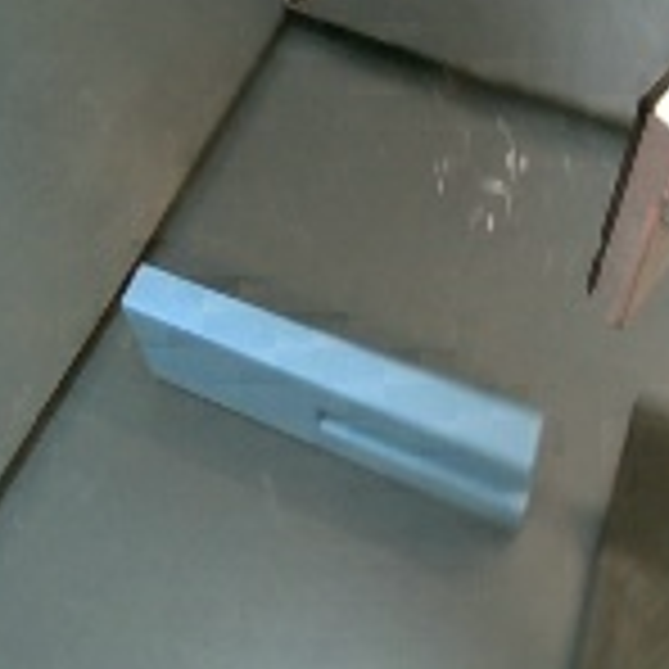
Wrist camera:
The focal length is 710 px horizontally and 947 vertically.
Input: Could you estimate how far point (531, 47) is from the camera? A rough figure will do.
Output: The camera is 320 mm from point (531, 47).
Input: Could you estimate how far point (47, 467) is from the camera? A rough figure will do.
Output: The camera is 285 mm from point (47, 467).
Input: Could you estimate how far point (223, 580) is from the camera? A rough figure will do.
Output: The camera is 258 mm from point (223, 580).
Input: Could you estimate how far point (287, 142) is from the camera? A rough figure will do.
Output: The camera is 339 mm from point (287, 142).
